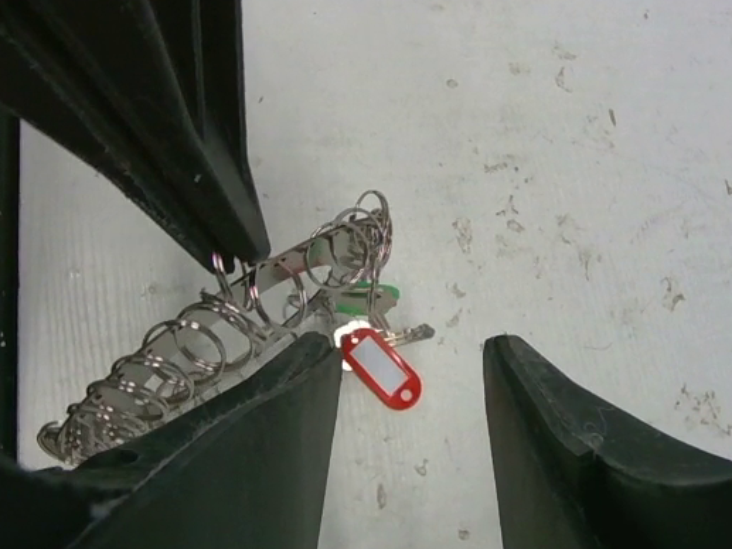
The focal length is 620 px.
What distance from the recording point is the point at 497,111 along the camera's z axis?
378mm

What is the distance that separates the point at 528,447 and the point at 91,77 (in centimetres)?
10.9

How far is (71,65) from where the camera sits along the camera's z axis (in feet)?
0.416

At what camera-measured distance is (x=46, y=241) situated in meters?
0.313

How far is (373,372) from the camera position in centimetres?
31.4

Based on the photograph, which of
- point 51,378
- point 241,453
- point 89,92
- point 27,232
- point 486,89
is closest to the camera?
point 241,453

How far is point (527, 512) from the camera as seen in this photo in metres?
0.095

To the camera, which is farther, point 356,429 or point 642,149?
point 642,149

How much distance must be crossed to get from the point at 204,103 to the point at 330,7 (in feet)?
0.829

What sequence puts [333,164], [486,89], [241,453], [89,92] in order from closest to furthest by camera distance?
[241,453], [89,92], [333,164], [486,89]

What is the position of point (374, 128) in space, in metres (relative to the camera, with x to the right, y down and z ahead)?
(0.006, -0.086, 0.361)

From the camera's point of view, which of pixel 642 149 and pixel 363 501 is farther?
pixel 642 149

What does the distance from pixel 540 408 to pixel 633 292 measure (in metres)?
0.291

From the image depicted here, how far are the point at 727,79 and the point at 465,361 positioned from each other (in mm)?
295

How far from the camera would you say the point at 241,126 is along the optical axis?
16.9cm

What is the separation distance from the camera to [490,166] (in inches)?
14.35

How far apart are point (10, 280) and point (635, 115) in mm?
374

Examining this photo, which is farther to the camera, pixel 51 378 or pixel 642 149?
pixel 642 149

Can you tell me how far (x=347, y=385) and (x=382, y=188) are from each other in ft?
0.368

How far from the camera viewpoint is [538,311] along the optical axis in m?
0.339

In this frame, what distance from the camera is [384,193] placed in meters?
0.348

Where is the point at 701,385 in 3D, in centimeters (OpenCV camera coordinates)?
(19.5, 6.5, 33.9)

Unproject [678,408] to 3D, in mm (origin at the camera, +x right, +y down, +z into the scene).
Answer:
(177, 76, 333)
